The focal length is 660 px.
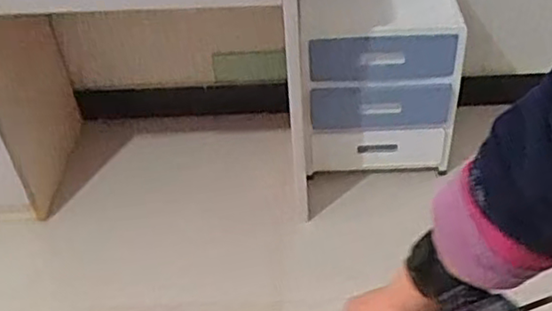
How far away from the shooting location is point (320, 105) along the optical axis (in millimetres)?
1364

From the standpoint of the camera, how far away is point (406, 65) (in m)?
1.32

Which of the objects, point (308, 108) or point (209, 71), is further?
point (209, 71)

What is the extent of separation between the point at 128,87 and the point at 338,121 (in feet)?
1.77

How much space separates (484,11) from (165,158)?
0.86 meters

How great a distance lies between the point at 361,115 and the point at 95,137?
0.67 m

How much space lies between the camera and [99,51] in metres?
1.50

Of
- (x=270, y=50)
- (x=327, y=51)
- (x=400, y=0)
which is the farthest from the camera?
(x=270, y=50)

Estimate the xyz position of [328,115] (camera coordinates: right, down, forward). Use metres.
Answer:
(0.112, -0.085, 1.382)

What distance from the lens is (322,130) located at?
1398mm

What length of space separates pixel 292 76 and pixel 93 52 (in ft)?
1.60

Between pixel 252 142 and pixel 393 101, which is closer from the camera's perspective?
pixel 393 101

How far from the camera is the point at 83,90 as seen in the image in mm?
1601

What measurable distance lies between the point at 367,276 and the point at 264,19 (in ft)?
2.02

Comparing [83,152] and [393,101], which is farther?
[83,152]

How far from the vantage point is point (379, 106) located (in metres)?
1.38

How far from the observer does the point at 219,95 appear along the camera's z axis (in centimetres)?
166.2

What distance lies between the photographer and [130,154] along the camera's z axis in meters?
1.63

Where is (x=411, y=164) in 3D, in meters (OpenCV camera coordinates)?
(0.307, 0.021, 1.483)

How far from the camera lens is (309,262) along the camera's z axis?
1.42 metres

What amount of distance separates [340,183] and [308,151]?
13.5 centimetres

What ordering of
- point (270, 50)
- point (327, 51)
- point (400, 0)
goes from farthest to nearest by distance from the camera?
point (270, 50) → point (400, 0) → point (327, 51)

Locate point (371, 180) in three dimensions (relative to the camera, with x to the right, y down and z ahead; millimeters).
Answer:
(218, 57, 1499)
